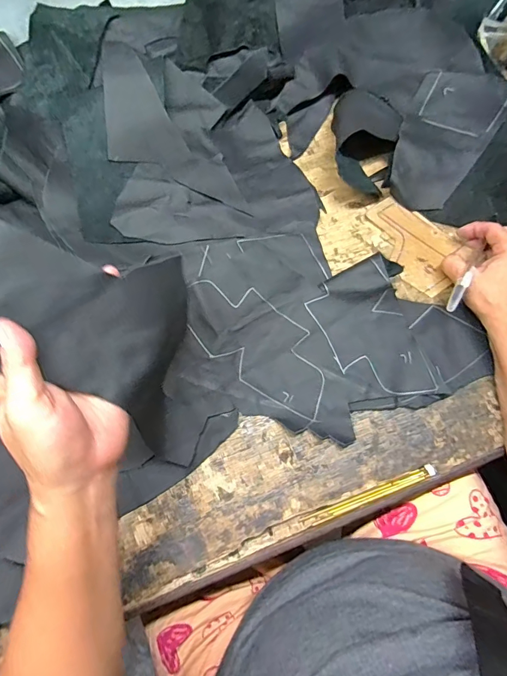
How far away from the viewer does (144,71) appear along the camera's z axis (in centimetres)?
45.8

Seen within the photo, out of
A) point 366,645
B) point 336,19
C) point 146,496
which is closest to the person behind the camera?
point 366,645

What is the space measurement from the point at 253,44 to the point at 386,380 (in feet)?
1.44

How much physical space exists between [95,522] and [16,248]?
175 mm

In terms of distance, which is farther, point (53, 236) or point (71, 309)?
point (53, 236)

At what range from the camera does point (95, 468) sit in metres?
0.25

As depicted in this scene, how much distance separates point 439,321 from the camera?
434mm

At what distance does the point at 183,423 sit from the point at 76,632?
0.18m

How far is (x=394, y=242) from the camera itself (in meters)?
0.47

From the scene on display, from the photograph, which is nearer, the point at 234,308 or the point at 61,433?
the point at 61,433

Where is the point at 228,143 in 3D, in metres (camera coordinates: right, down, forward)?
(-0.031, -0.241, 0.499)

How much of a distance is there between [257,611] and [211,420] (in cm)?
20.0

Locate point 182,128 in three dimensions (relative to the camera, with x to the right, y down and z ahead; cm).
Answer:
(-8.4, -24.9, 47.7)

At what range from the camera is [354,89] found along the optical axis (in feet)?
1.61

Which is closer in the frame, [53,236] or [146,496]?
[146,496]

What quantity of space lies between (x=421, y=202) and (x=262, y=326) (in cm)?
24.0

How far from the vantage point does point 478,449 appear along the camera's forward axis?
0.40 meters

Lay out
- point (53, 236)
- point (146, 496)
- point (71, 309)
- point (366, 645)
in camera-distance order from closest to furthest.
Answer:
point (71, 309) → point (366, 645) → point (146, 496) → point (53, 236)

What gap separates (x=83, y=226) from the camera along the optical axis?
0.44 metres

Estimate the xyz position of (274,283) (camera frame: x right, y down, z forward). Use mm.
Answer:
(23, -61, 445)

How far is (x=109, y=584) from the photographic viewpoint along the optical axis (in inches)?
10.85

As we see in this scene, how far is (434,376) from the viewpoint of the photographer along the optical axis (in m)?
0.40

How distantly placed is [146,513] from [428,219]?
44.2 centimetres
